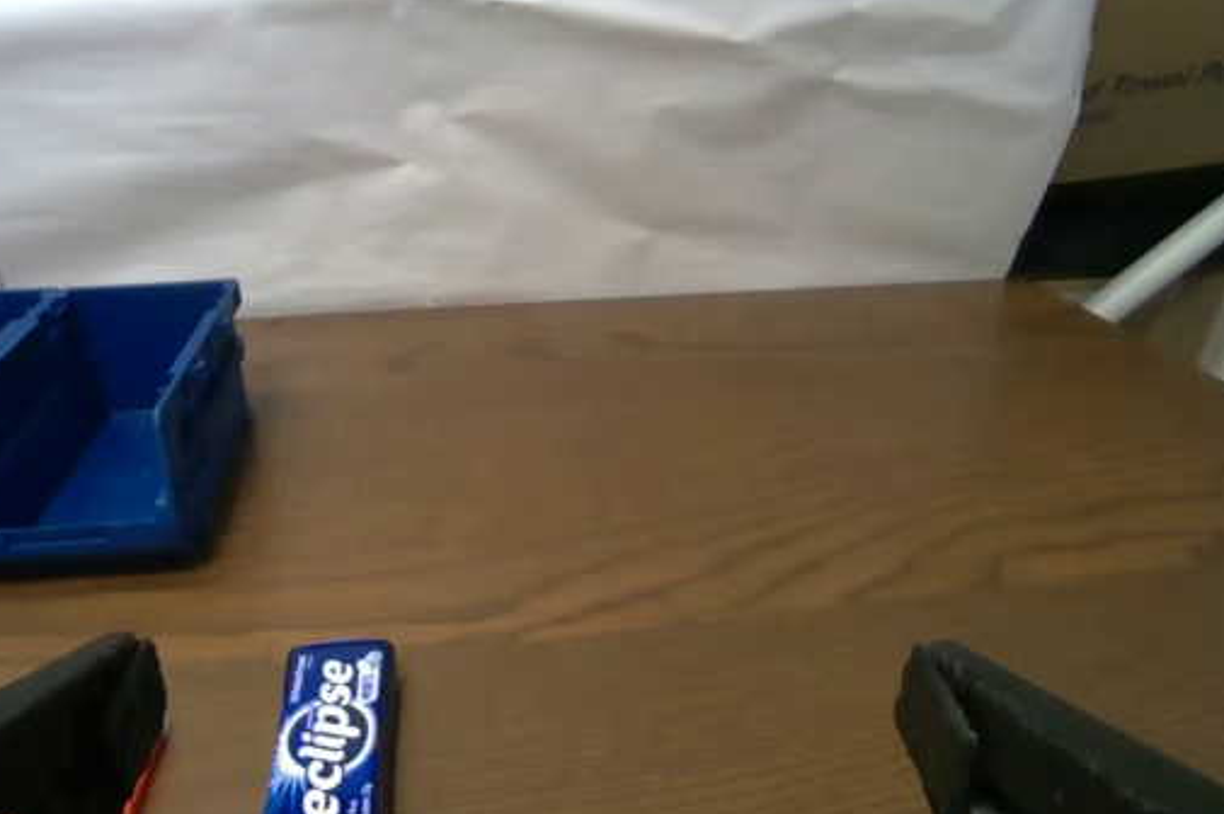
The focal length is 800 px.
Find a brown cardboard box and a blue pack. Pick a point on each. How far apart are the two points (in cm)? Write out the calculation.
Brown cardboard box: pixel (1203, 66), depth ≈ 67.5 cm
Blue pack: pixel (330, 778), depth ≈ 24.8 cm
Gap across the image ≈ 75.1 cm
Depth gap = 67.5 − 24.8 = 42.7 cm
Total distance = √(gap across the image² + depth gap²) = √(75.1² + 42.7²) = 86.4 cm
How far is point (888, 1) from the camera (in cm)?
54.9
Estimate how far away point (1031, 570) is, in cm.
36.4
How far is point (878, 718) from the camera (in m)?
0.294
